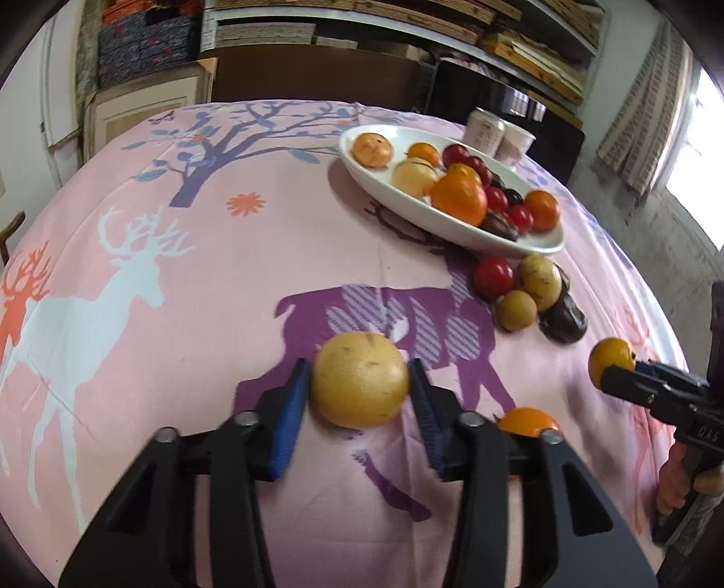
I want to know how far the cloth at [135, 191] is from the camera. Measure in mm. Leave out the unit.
192
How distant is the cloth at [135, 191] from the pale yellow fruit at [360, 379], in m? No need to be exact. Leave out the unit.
0.27
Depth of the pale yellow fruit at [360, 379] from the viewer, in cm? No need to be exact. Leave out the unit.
10
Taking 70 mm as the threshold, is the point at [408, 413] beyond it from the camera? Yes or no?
Yes.
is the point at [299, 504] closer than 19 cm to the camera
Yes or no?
Yes.
